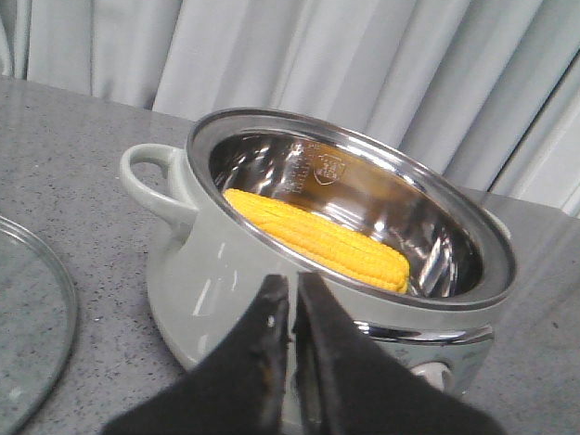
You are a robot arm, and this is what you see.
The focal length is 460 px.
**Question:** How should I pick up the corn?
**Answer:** Reach in from above and grip it across its narrow middle, keeping clear of the metal rim.

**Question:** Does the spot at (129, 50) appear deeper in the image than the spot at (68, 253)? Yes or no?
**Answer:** yes

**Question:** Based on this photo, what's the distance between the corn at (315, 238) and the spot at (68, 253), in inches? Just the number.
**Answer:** 7.8

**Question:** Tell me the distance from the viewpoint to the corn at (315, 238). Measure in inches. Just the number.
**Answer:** 13.5

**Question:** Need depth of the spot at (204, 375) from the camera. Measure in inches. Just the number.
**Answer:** 2.8

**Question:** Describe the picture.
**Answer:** A yellow ear of corn lies in a shiny metal bowl set in a pale pot on a grey speckled surface, with a round glass lid to the left and light curtains behind.

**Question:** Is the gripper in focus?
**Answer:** No, it's dark and blurry.

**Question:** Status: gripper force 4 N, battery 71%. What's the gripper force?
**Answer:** The gripper force is 4 N.

